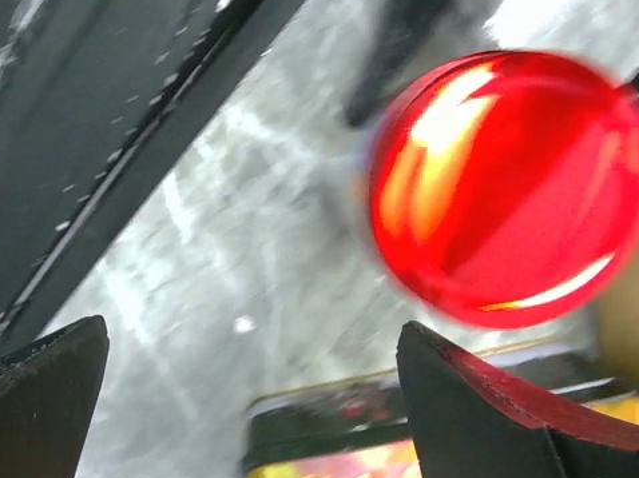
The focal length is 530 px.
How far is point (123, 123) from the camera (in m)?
0.231
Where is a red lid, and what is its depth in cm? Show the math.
Pixel: (516, 172)
Edges: (462, 321), (554, 55)
Size in the image = sqrt((554 - 462)^2 + (321 - 55)^2) = 281 px
True size: about 6.0 cm
Depth = focal length * true size / size in the image = 530 * 6.0 / 281 = 11.3 cm
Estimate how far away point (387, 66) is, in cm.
14.6
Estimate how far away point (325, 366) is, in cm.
25.9
